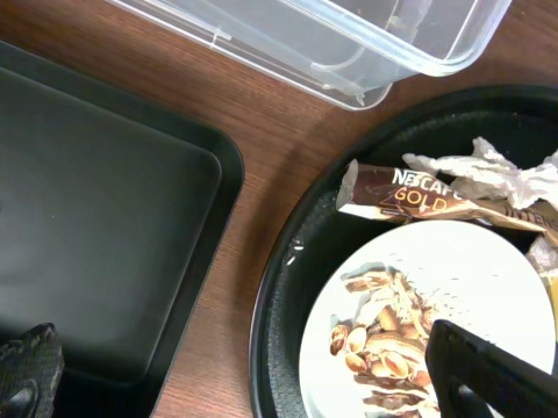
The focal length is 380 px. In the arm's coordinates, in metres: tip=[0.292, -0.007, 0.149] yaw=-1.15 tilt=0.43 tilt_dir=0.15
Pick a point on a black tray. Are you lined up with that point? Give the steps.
Black tray: at (523, 116)
Spot straight below the gripper: (217, 251)
Error right in the image ≈ 0.225 m
Error up in the image ≈ 0.097 m
Image right, in the arm's axes = (cos(yaw), sin(yaw)) = (cos(-1.15), sin(-1.15)) = (0.408, -0.913)
Image up, in the arm's axes = (-sin(yaw), cos(yaw)) = (0.913, 0.408)
Move = error right * image right + error up * image up = 0.225 * (0.408, -0.913) + 0.097 * (0.913, 0.408) = (0.180, -0.166) m
Target = tip + move = (0.292, -0.007) + (0.180, -0.166) = (0.472, -0.173) m
Length of the move = sqrt(0.180^2 + (-0.166)^2) = 0.245 m
Lined up (within 0.02 m)? 0.245 >= 0.02, so no
